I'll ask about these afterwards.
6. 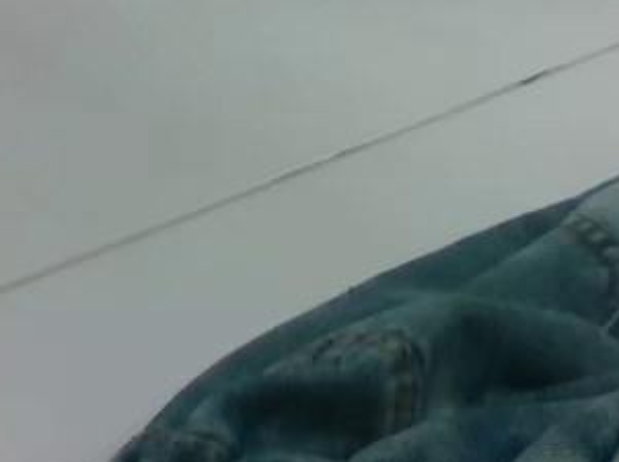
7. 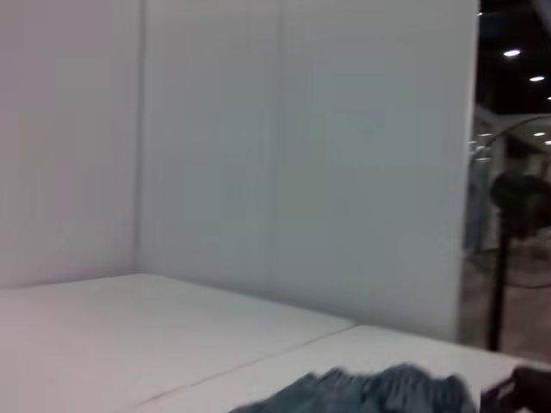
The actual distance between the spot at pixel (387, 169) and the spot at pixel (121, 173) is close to 0.612m.
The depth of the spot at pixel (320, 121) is 1.029m.
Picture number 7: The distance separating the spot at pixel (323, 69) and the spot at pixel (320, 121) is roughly 0.102m.
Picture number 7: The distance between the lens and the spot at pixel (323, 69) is 1.027m.
